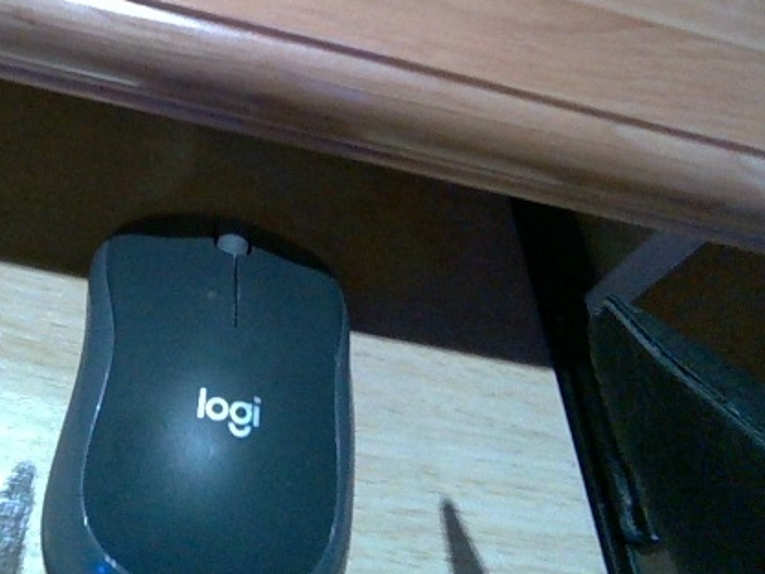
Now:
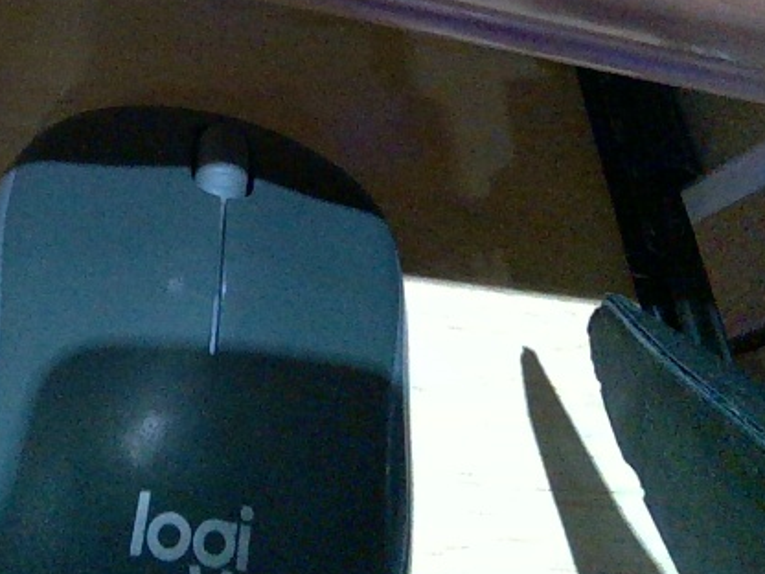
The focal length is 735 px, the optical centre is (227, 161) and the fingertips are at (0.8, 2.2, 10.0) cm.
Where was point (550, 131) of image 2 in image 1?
[492, 252]
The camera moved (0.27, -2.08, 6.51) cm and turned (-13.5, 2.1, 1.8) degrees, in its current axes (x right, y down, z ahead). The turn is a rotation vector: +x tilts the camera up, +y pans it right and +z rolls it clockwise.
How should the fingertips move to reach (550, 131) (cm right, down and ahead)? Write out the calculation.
Same point in image 1: (492, 252)
Lens distortion: small
With the camera's turn undone = (492, 252) rotated by (13.5, -2.1, -1.8) degrees = (462, 70)
Parallax in x = 462 - 550 = -88 px
Pixels from centre = 462 - 227 = 235 px
Depth = (focal length * move right - pixels from centre * move ahead) / parallax = (735 * 0.27 - 235 * 6.51) / (-88) = (198.45 - 1529.85) / (-88) = -1331.4 / (-88) = 15.1 cm
Right of the camera = (x - centre x) * depth / focal length = (550 - 227) * 15.1 / 735 = 6.6 cm
Down from the camera = (y - centre y) * depth / focal length = (131 - 161) * 15.1 / 735 = -0.6 cm
From the fingertips = (right, down, depth) - fingertips = (6.6, -0.6, 15.1) - (0.8, 2.2, 10.0) = (5.8, -2.8, 5.1) cm
Between the fingers? no
